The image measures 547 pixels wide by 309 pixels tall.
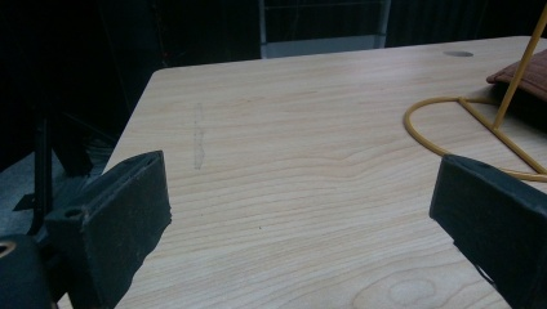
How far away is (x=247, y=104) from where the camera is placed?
0.354m

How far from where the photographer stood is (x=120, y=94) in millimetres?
1325

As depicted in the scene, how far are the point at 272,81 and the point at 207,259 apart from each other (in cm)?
32.0

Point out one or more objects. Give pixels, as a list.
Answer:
- wire stand (450, 116)

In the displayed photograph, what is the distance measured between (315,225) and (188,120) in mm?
211

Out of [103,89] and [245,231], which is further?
[103,89]

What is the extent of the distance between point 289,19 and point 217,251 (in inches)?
72.15

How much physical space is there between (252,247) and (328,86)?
0.292 meters

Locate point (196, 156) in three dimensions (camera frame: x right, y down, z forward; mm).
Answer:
(-70, 1, 256)

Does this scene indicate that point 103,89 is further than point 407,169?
Yes

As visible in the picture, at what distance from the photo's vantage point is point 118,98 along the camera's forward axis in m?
1.323

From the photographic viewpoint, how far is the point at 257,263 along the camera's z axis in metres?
0.156

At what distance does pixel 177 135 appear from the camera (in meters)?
0.293

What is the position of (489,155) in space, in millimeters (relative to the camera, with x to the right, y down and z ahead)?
(183, 0, 235)

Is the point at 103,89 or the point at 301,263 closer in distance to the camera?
the point at 301,263

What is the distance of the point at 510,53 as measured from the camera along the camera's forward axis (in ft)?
1.661

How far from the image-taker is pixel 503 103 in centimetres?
25.6

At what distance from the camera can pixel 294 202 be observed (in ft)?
0.646
